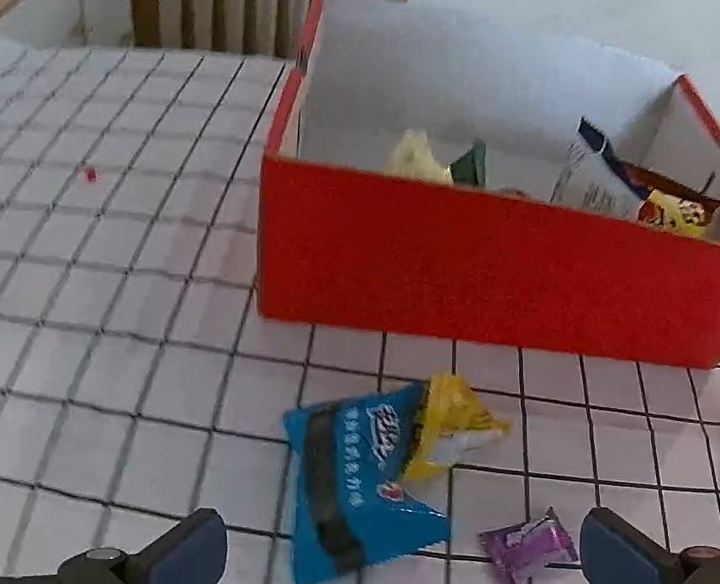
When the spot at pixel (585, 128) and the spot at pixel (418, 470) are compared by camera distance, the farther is the spot at pixel (585, 128).
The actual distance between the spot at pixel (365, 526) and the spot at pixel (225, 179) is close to 10.5 inches.
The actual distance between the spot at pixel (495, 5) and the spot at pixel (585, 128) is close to 35.9 inches.
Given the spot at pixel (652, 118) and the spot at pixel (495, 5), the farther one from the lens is the spot at pixel (495, 5).
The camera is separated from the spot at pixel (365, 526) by 9.1 inches.
